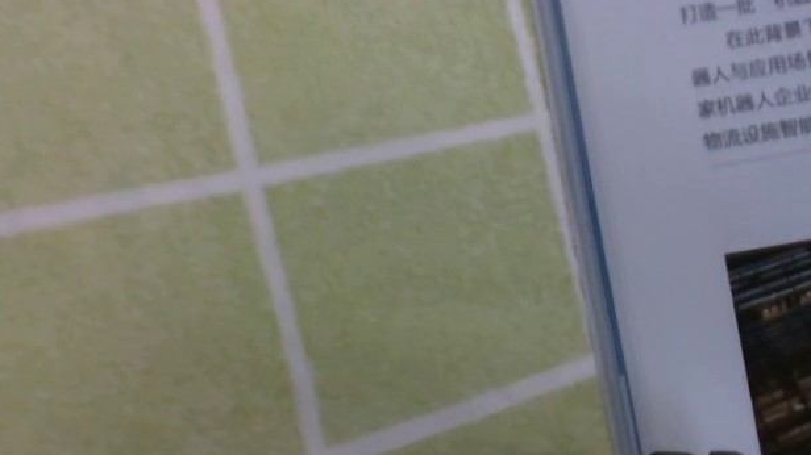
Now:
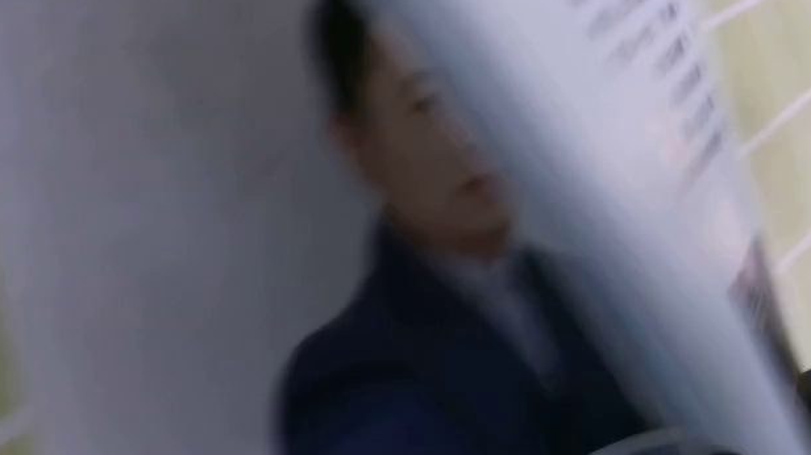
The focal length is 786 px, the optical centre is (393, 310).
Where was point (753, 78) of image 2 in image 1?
out of view
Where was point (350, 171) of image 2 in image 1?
out of view
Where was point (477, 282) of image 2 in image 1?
out of view
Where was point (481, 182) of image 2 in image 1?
out of view
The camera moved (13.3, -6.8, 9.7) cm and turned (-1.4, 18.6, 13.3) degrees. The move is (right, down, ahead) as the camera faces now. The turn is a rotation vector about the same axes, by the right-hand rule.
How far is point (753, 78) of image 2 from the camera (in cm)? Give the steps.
In image 1: out of view, so can't triangulate
Depth ≈ 27.9 cm
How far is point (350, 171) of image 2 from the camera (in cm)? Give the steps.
In image 1: out of view, so can't triangulate
Depth ≈ 16.1 cm
